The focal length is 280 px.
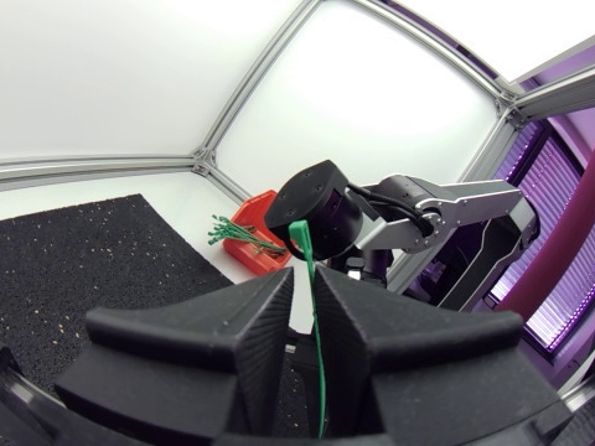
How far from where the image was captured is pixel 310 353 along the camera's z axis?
0.650ft

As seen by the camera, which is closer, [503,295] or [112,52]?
[112,52]

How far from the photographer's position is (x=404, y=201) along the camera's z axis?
236mm

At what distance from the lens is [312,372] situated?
7.34 inches

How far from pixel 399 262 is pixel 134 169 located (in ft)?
2.520

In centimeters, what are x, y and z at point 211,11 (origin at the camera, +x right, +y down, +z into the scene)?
(-19.7, -46.6, 47.6)

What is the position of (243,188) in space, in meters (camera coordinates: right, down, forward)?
(-0.175, -0.109, 0.895)

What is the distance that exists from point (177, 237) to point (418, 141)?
0.682 m

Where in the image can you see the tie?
(320, 347)

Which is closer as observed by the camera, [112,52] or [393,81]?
[112,52]

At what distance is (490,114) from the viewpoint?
0.667m

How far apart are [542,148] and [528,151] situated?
162 mm

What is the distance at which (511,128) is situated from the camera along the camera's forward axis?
2.042 feet

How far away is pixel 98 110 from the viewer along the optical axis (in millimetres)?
424

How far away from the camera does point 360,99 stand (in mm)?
755

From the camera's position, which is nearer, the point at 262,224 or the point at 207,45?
the point at 207,45

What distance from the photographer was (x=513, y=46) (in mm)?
424

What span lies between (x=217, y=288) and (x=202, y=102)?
532 millimetres
